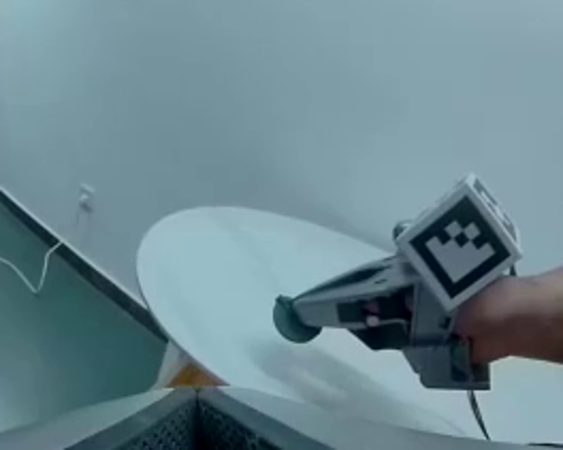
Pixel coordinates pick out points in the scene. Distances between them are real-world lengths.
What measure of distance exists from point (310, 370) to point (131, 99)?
1.084m

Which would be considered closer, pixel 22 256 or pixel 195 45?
pixel 195 45

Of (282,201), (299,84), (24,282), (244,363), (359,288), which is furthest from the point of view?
(24,282)

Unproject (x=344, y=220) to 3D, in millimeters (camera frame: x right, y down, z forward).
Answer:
(167, -11, 880)

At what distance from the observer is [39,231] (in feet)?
4.690

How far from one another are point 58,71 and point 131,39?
19.13 inches

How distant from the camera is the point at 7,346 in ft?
2.726

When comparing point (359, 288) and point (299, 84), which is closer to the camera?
point (359, 288)

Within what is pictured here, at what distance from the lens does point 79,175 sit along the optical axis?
1.218 metres

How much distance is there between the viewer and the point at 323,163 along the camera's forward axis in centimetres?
86.9

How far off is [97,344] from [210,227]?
85.0cm

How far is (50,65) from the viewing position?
3.788ft

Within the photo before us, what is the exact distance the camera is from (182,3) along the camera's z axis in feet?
2.926

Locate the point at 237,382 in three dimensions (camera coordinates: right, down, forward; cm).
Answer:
(-3.7, 15.7, 30.1)

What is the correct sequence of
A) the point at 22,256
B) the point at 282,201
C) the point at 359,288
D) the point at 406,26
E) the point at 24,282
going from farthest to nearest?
1. the point at 22,256
2. the point at 24,282
3. the point at 282,201
4. the point at 406,26
5. the point at 359,288

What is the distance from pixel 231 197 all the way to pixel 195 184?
0.453 feet

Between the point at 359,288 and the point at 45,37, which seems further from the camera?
the point at 45,37

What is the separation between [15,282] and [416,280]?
153.7cm

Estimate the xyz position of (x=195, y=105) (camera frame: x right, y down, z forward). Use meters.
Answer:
(-0.258, -0.381, 0.959)

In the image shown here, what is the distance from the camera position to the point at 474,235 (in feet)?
0.721

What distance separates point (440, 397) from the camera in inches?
15.64

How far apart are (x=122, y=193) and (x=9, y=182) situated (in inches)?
41.77

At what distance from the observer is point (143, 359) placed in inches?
42.91
